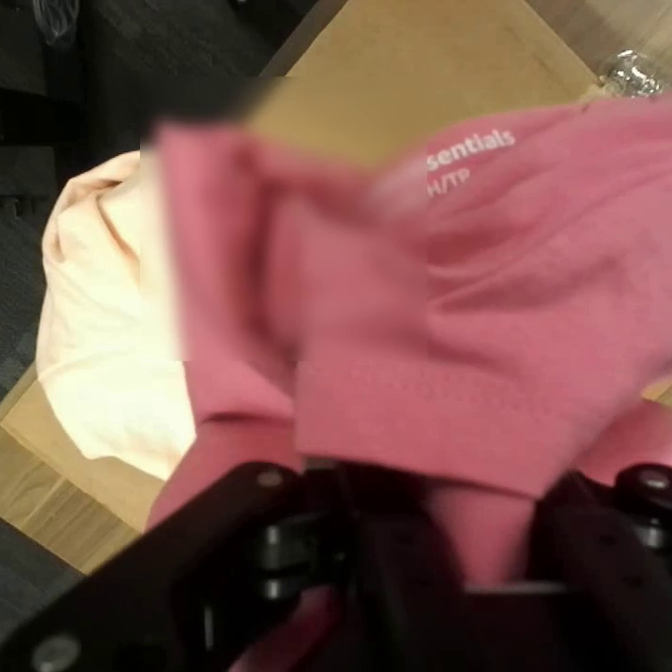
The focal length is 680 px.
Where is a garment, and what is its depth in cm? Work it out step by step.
Position in the image: (110, 367)
Edges: (83, 174), (124, 460)
Size in the image = √((124 - 83)² + (460 - 174)²) = 289 px
Actual size ≈ 20.5 cm
Depth = focal length × actual size / size in the image = 680 × 20.5 / 289 = 48.2 cm
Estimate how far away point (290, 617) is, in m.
0.12
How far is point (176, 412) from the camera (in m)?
0.49
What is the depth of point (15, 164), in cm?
135.3
